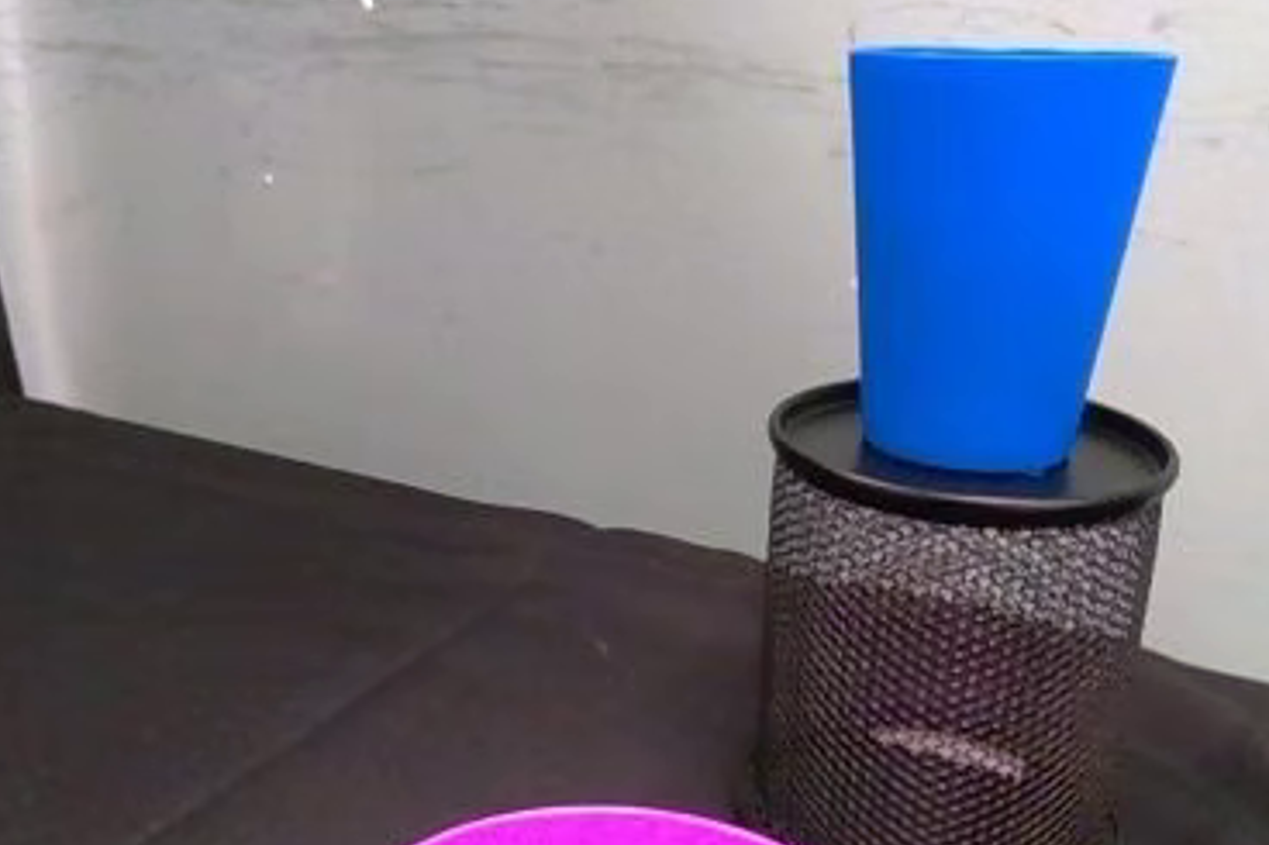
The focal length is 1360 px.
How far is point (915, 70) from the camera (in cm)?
25.0
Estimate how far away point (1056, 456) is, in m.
0.277
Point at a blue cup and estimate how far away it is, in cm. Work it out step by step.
Location: (1001, 160)
Opposite edges: (859, 259), (1118, 264)
Span in pixels = √((1118 − 859)² + (264 − 259)²) = 259 px
True span ≈ 4.9 cm
Distance from the camera = focal length × true span ÷ span in pixels = 1360 × 4.9 ÷ 259 = 25.7 cm
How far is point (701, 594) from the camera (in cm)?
44.2
